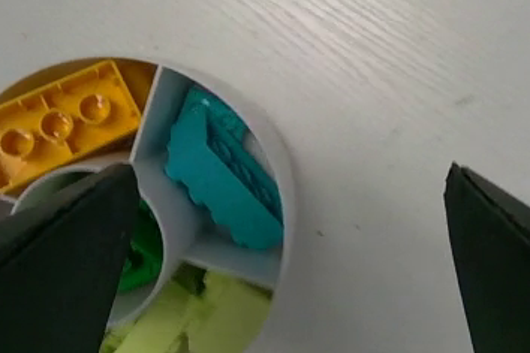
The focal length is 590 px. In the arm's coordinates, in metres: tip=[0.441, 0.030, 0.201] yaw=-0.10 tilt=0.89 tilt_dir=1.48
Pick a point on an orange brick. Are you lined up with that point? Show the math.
Orange brick: at (53, 133)
Where the gripper would land if lowered vertically: (306, 143)
Gap right in the picture ≈ -0.100 m
Gap up in the picture ≈ 0.007 m
Picture right, in the arm's axes = (cos(yaw), sin(yaw)) = (cos(-0.10), sin(-0.10)) = (0.995, -0.100)
Picture up, in the arm's axes = (-sin(yaw), cos(yaw)) = (0.100, 0.995)
Move = gap right * picture right + gap up * picture up = -0.100 * (0.995, -0.100) + 0.007 * (0.100, 0.995) = (-0.099, 0.017) m
Target = tip + move = (0.441, 0.030) + (-0.099, 0.017) = (0.342, 0.047) m
Length of the move = sqrt((-0.099)^2 + 0.017^2) = 0.100 m
Lined up (within 0.02 m)? 0.100 >= 0.02, so no
